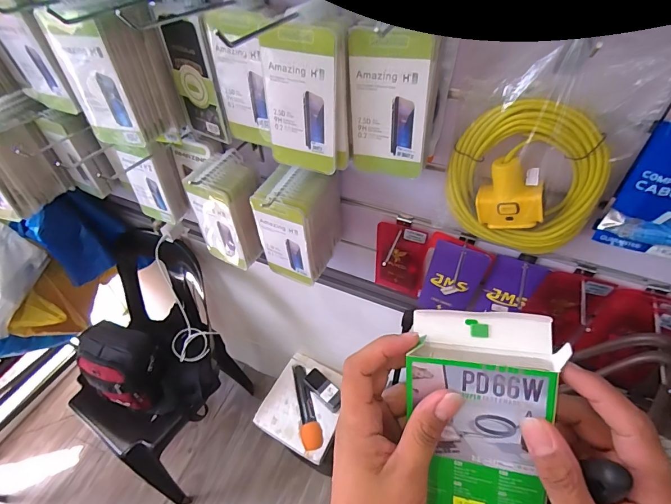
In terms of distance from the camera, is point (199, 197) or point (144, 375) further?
point (144, 375)

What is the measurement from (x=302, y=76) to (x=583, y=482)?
1.350ft

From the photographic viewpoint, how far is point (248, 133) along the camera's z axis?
62.1 cm

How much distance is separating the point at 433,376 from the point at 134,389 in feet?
3.142

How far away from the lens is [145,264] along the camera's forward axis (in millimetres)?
1124

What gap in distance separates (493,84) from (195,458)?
1462 millimetres

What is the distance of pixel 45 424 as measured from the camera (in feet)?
4.541

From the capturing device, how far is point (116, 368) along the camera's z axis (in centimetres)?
95.6

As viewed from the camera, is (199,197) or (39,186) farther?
(39,186)

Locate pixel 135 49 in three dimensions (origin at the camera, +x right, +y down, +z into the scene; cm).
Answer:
(-25.2, -25.5, 46.2)

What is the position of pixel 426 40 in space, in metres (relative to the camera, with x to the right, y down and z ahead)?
(0.088, -0.203, 0.352)

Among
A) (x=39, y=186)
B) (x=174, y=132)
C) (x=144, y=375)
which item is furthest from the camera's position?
(x=144, y=375)

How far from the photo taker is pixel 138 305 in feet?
3.867

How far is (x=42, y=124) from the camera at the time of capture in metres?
0.669

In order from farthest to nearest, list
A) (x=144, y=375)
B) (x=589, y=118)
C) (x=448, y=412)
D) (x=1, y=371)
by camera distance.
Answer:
(x=1, y=371) > (x=144, y=375) > (x=589, y=118) > (x=448, y=412)

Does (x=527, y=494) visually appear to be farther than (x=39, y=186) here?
No

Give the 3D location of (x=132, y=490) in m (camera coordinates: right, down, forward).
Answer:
(-0.680, 0.799, 1.229)

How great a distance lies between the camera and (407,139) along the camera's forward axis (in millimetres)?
427

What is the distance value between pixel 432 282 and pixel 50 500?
147.2cm

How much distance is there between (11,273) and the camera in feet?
2.870

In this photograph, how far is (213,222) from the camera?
579 millimetres

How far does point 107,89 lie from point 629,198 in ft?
2.077

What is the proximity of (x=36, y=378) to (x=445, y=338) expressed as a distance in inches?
60.22
